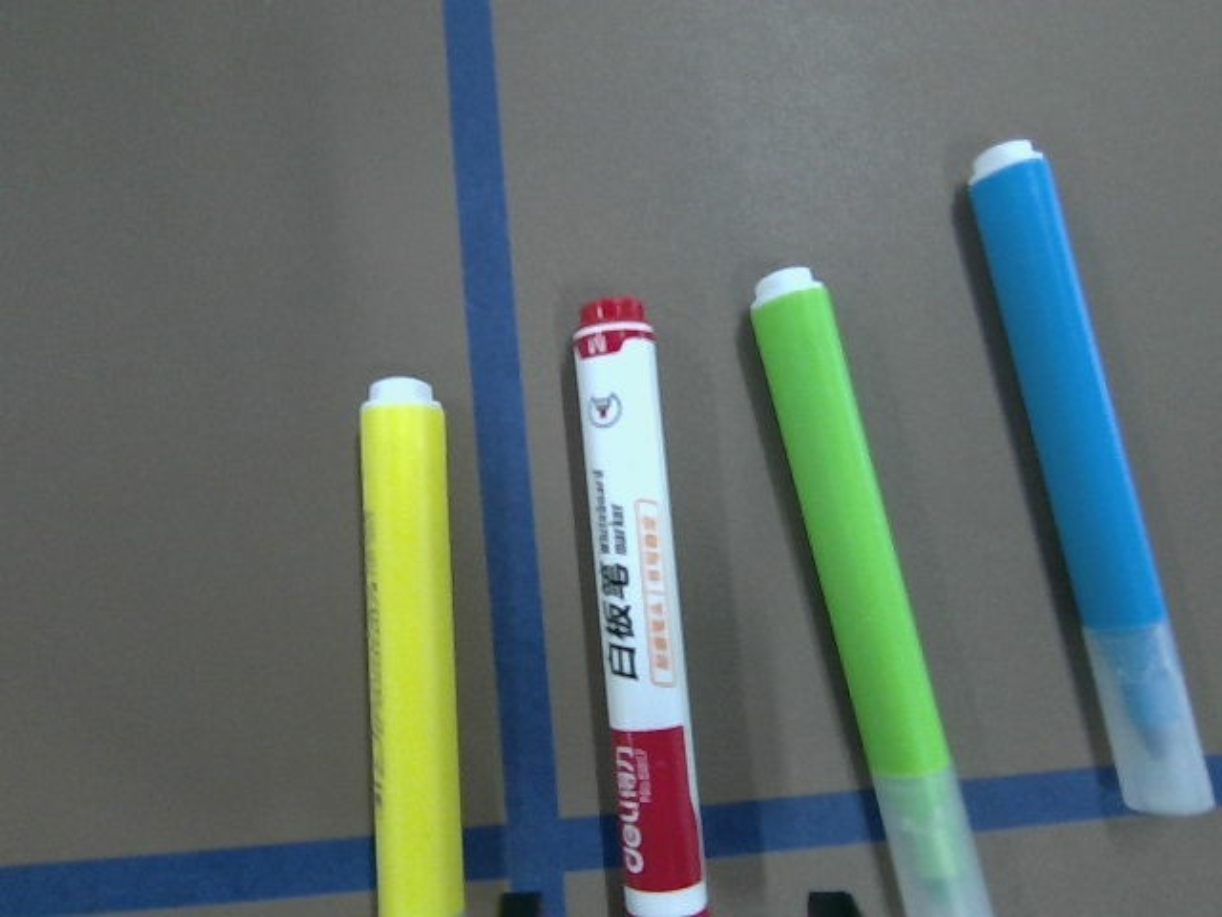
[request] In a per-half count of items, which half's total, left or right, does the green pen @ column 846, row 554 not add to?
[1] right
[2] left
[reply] [2] left
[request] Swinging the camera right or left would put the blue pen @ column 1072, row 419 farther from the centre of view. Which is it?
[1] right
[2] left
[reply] [2] left
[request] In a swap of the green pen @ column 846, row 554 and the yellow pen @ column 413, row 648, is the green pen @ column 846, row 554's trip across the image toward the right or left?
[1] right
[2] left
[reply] [2] left
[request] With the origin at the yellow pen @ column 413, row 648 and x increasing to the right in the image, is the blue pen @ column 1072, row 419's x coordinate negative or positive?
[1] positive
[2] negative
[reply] [1] positive
